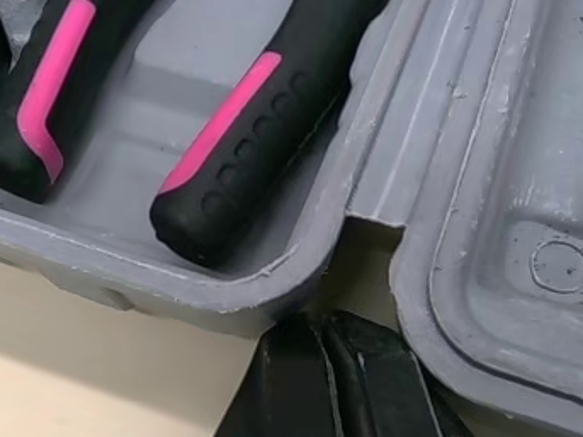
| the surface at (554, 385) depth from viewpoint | 7 centimeters |
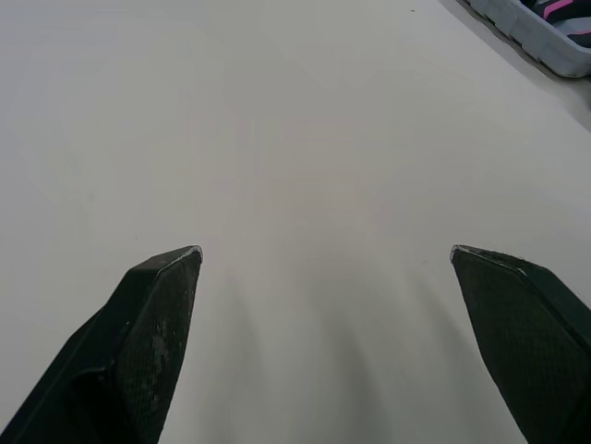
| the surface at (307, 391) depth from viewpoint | 12 centimeters |
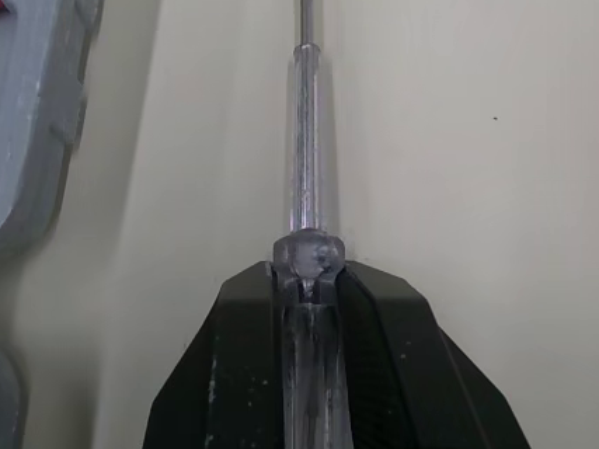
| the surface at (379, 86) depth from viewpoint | 11 centimeters |
